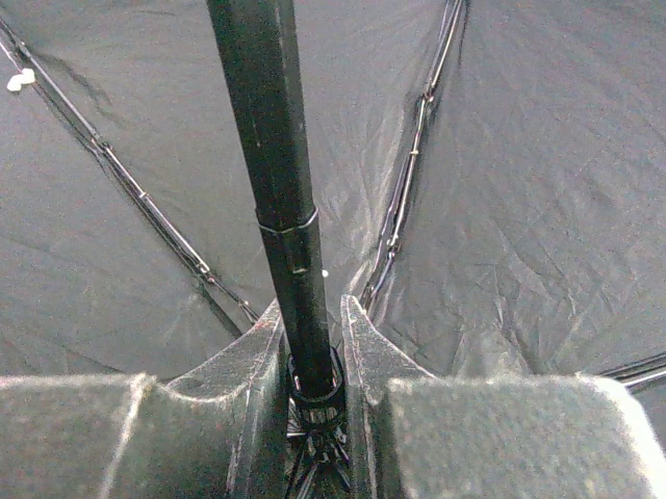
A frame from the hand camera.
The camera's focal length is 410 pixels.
The thin black shaft at (276, 156) is less than 1.6 inches from camera, true? Answer yes or no.
=> no
Which has more distance from the camera: pixel (273, 444) or pixel (128, 482)?
=> pixel (273, 444)
Tell me how far it is between pixel (273, 444) and pixel (290, 384). Answer in inches. Roughly is fine. Number only.
=> 1
Depth check: which is nearer the camera, pixel (290, 384) or pixel (215, 321)?
=> pixel (290, 384)
Estimate the camera's range to pixel (352, 365). Answer in inches. Roughly is fine. Number only.
=> 3
Pixel (293, 276) is how far from the camera (inches)? Roughly is fine. Number only.
=> 4
Depth estimate for pixel (258, 137), please. Answer in inches. Roughly is fine. Number only.
=> 3
Let me check the distance from pixel (258, 137) to pixel (128, 482). Answer in inches. Roughly is fine. Number only.
=> 2
